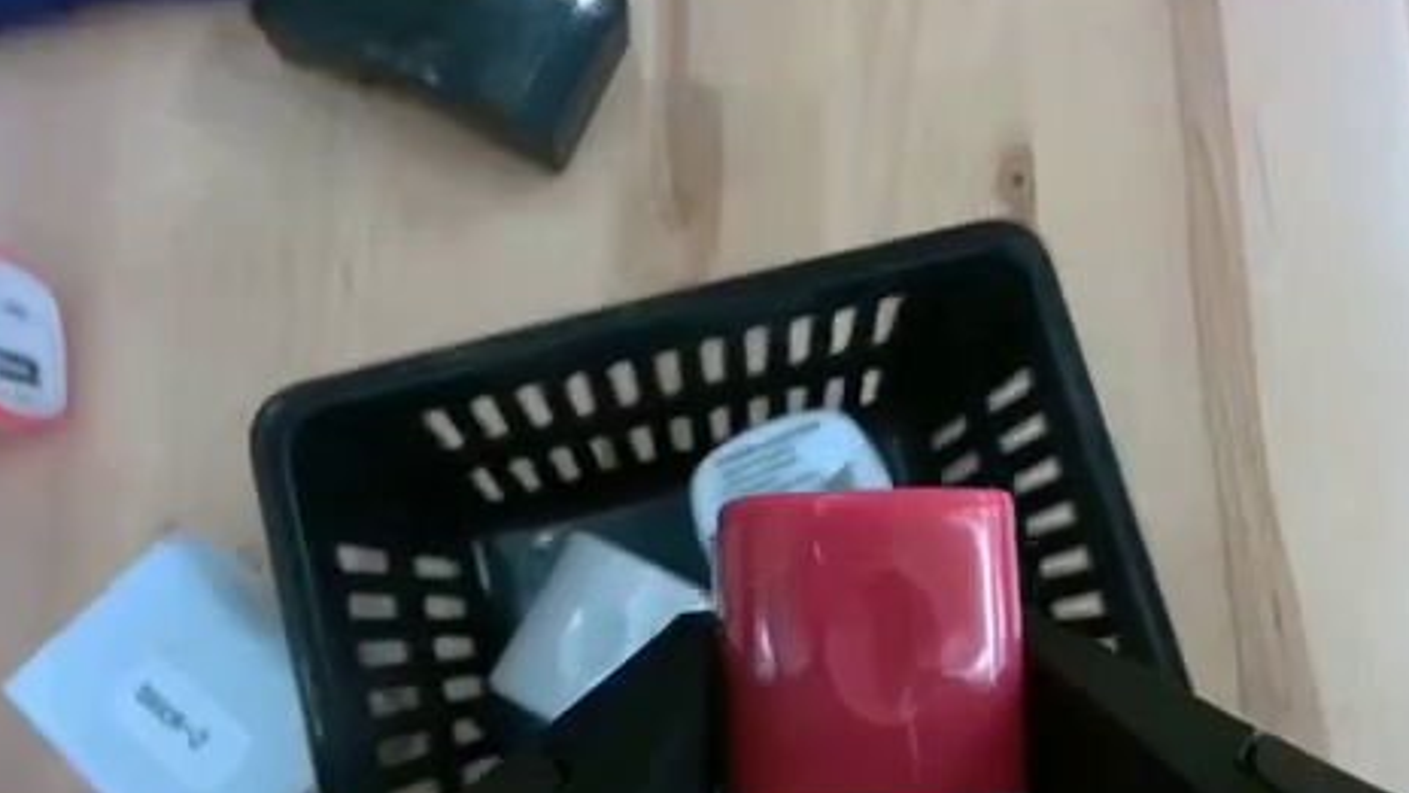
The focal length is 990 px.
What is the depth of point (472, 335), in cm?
18.9
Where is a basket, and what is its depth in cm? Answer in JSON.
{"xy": [487, 445], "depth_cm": 15.3}
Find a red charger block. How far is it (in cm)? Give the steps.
Position in the image: (866, 578)
Endpoints: (725, 690), (1020, 681)
Size in the image = sqrt((1020 - 725)**2 + (690 - 681)**2) = 295 px
Actual size ~ 2.7 cm
Depth = focal length * actual size / size in the image = 990 * 2.7 / 295 = 9.1 cm
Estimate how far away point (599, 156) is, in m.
0.197
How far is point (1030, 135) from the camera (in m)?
0.205
